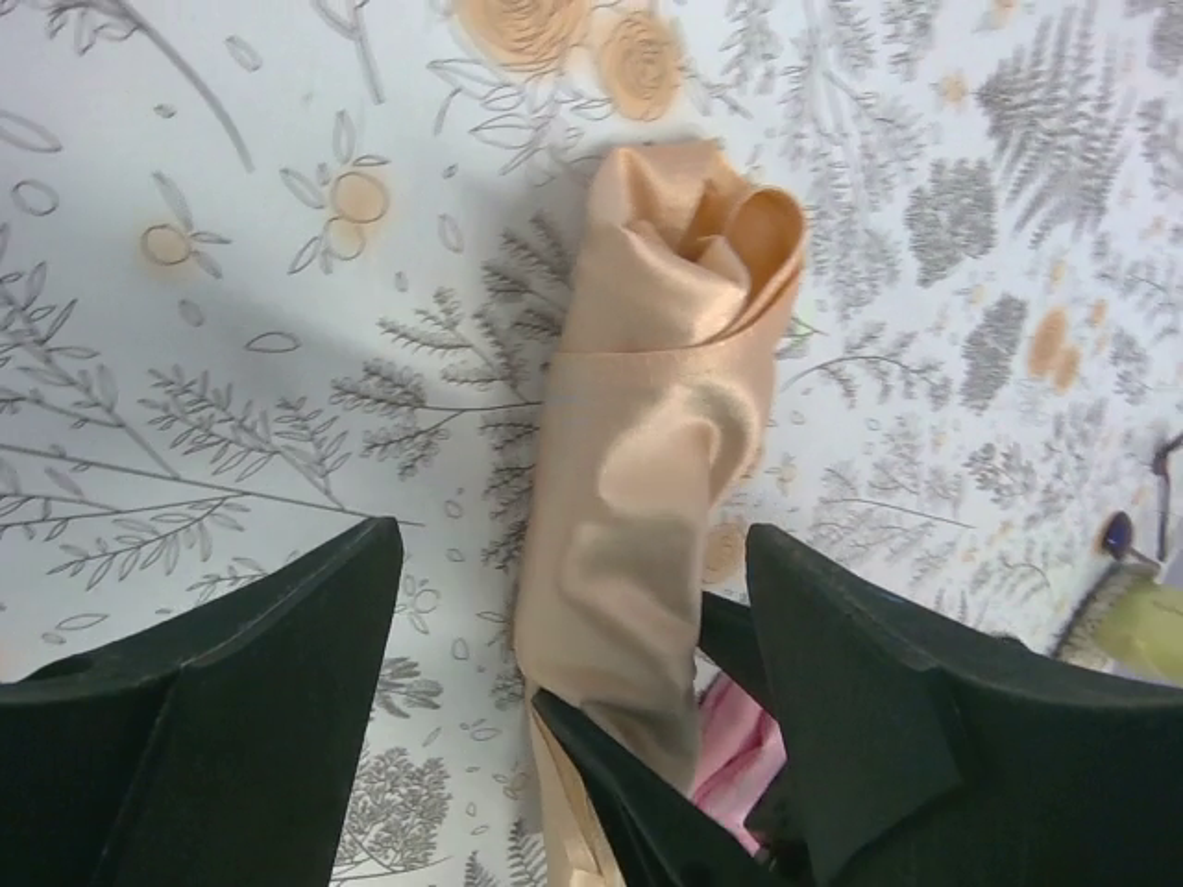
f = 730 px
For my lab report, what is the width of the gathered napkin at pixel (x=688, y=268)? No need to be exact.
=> I'd estimate 0.06 meters.
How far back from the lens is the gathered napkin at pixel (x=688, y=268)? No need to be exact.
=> Depth: 0.18 meters.
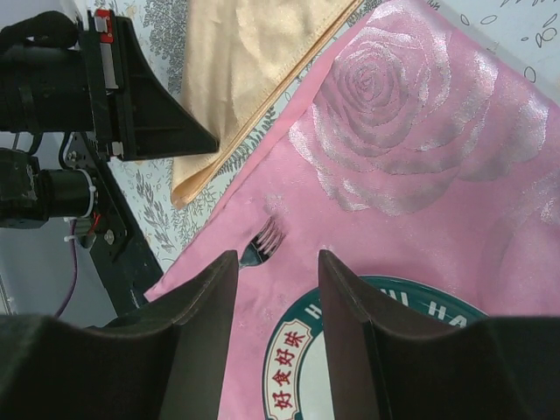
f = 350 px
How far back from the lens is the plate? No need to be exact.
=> Depth: 0.26 meters.
